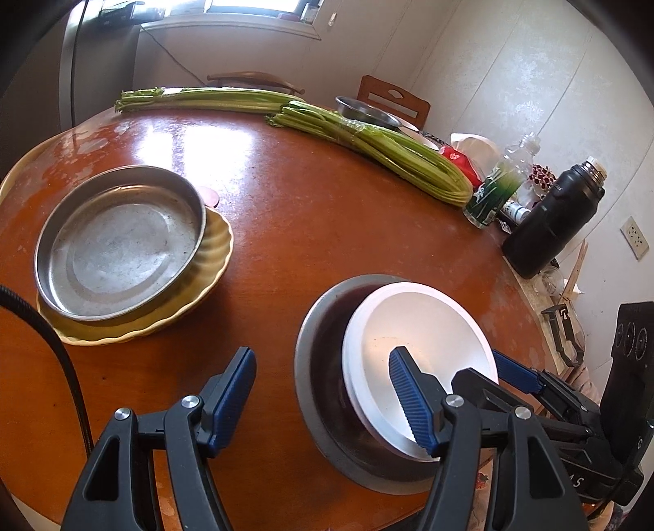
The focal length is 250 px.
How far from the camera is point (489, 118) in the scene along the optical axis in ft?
2.354

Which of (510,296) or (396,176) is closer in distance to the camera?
(510,296)

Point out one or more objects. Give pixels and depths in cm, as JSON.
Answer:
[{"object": "green bottle", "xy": [499, 187], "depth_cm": 35.0}, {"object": "metal bowl", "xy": [323, 368], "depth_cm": 12.6}, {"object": "yellow scalloped plate", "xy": [217, 261], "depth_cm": 14.2}]

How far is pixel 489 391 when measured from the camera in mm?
105

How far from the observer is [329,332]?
138mm

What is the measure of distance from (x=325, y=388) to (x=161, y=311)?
95mm

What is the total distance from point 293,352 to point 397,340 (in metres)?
0.073

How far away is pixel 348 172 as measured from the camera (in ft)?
1.164

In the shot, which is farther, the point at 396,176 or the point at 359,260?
the point at 396,176

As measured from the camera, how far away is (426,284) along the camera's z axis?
0.848ft

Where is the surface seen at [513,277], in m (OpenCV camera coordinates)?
(0.350, -0.015, 0.369)

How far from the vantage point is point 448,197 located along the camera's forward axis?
1.306 feet

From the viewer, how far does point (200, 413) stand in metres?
0.072

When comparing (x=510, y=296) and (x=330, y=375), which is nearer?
(x=330, y=375)

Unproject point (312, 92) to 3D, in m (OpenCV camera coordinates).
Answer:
(-0.061, -1.019, 1.040)

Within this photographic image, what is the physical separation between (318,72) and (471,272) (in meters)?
1.275

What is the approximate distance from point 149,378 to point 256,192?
21.0 cm

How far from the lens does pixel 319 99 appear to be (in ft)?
3.546
